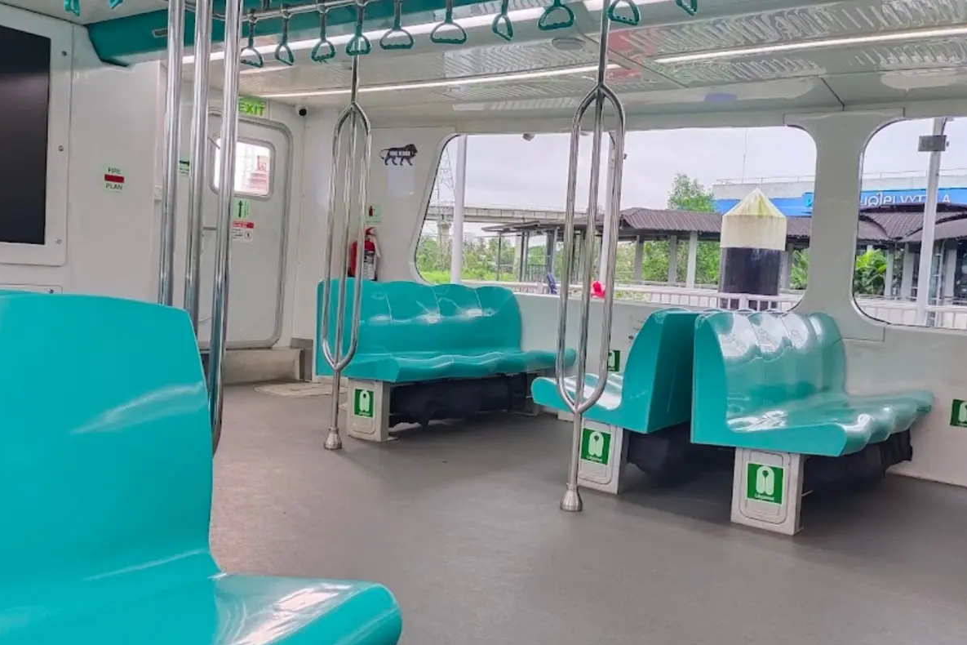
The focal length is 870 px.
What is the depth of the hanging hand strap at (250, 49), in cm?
494.7
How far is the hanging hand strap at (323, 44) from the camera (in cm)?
399.6
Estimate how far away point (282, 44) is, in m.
3.65
